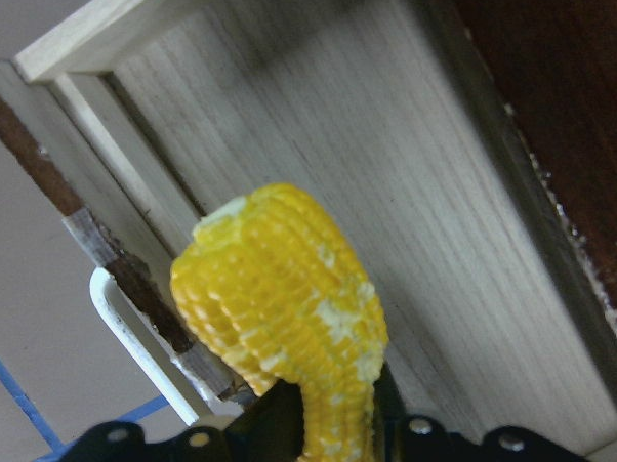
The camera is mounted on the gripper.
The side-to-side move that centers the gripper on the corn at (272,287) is 0.7 inches left.
